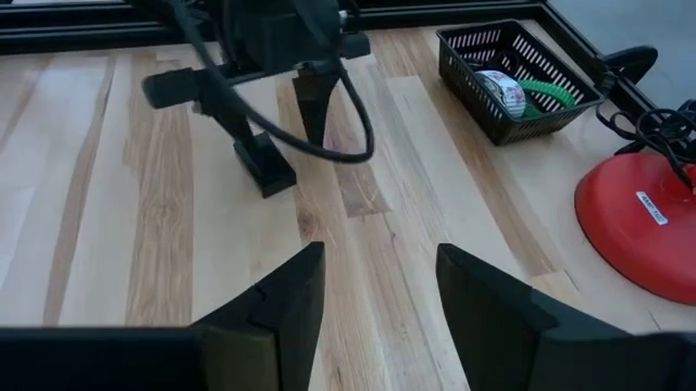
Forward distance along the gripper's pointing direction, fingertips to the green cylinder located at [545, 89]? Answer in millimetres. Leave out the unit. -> 288
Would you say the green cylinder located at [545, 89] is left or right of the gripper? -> right
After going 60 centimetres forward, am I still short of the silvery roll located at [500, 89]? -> No
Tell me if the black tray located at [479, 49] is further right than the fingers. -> Yes
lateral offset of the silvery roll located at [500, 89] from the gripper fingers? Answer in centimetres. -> 13.7 to the right
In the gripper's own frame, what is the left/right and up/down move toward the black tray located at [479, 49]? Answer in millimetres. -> 148 to the right, 75 up
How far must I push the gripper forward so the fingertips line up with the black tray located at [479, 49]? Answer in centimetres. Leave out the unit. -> 37.3
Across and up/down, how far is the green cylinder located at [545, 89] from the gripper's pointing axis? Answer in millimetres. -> 193 to the right, 33 up
